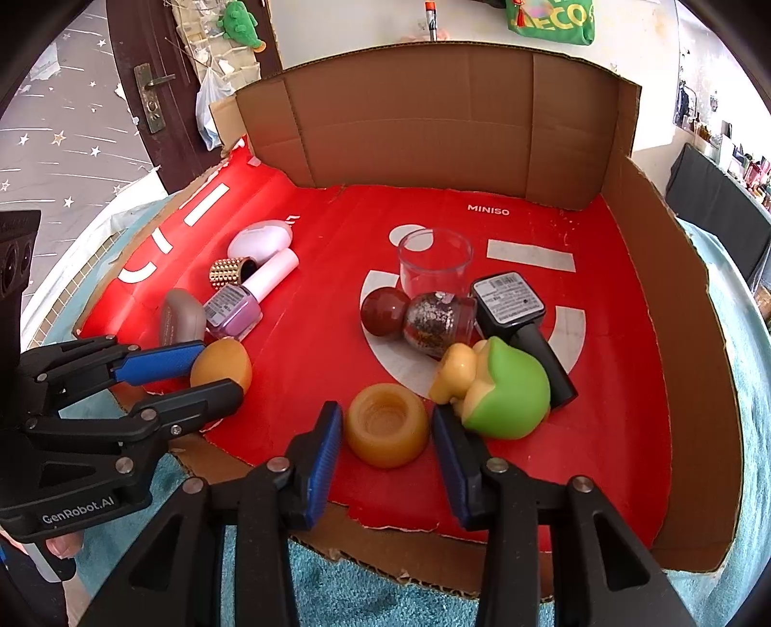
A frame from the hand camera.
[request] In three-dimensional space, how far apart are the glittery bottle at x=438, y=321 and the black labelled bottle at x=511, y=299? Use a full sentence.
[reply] The glittery bottle at x=438, y=321 and the black labelled bottle at x=511, y=299 sit about 1.6 inches from each other.
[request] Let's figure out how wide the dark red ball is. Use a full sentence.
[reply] The width of the dark red ball is 0.9 inches.
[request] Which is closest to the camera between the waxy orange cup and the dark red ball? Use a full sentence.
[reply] Between the dark red ball and the waxy orange cup, the nearer to the camera turns out to be the waxy orange cup.
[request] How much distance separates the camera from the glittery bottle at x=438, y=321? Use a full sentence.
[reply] The camera sees the glittery bottle at x=438, y=321 at a depth of 5.1 inches.
